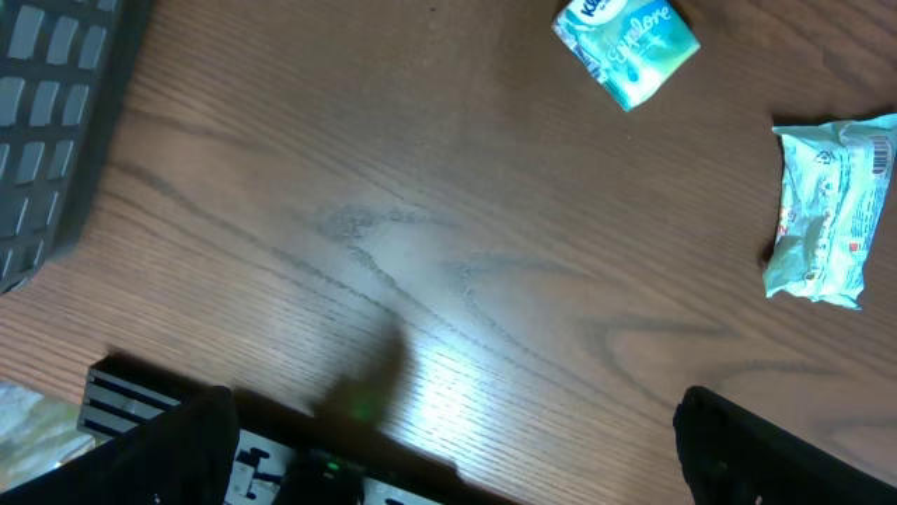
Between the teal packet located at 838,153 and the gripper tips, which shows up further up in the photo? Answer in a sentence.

In the photo, the teal packet located at 838,153 appears further up.

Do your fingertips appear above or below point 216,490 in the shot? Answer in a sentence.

The fingertips appear above point 216,490 in the shot.

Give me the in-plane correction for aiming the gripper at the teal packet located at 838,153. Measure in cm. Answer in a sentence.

Shift it 25.9 cm to the right and 0.0 cm up.

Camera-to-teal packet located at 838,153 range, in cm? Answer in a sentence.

It's roughly 29.9 cm from the lens.

